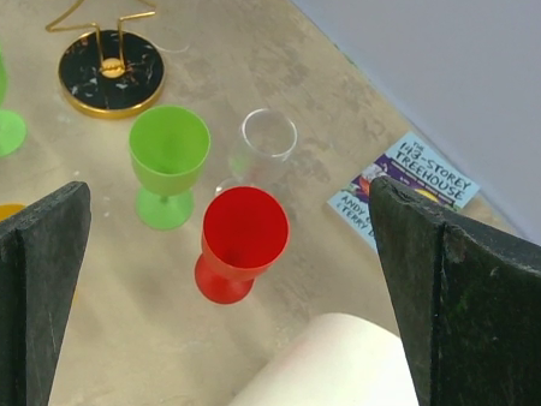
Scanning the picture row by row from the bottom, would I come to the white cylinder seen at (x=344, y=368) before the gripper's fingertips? Yes.
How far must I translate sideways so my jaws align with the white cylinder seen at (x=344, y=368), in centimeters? 8.5 centimeters right or so.
